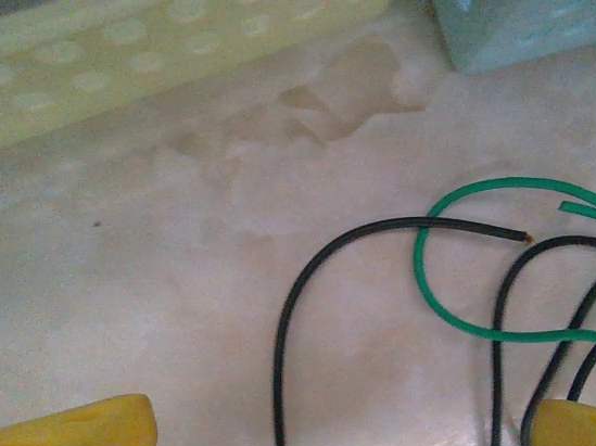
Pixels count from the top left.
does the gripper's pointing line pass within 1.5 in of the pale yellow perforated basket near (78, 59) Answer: No
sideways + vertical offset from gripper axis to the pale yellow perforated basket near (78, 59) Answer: Left 2.4 in, up 2.8 in
